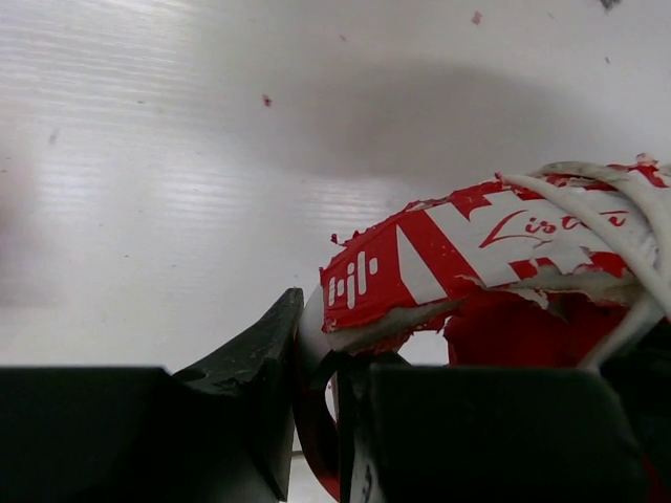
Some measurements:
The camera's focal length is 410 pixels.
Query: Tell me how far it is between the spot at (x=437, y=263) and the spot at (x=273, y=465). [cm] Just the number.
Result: 5.2
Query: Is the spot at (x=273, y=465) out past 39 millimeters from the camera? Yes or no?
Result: yes
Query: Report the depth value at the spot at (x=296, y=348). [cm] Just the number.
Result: 11.0
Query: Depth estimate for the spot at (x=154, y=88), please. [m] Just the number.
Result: 0.187
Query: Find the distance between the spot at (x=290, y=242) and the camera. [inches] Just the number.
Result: 9.8
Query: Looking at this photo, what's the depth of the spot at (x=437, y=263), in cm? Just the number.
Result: 7.9
